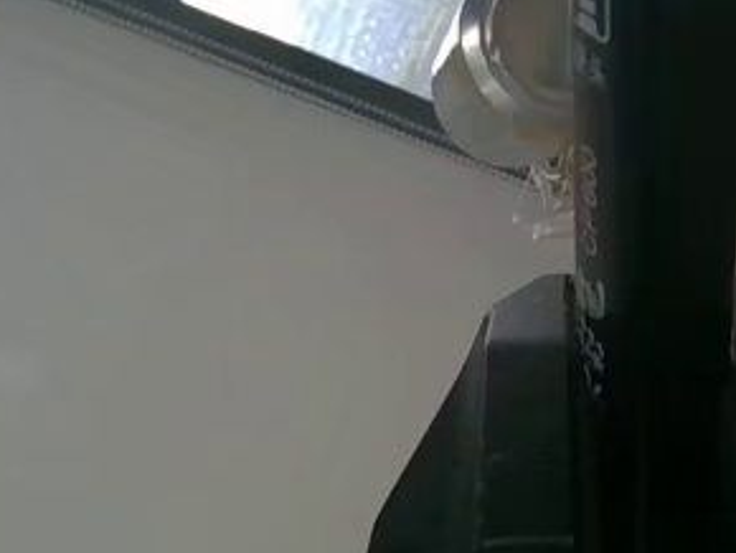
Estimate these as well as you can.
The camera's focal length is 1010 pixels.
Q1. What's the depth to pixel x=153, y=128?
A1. Roughly 67.1cm.

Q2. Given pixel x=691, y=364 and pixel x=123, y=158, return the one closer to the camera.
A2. Pixel x=691, y=364.

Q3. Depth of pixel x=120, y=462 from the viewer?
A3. Roughly 65.3cm.

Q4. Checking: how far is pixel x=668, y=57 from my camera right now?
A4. Roughly 6.1cm.

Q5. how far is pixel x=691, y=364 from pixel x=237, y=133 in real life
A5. Roughly 61.2cm.

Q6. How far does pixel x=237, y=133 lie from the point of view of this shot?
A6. Roughly 66.5cm.

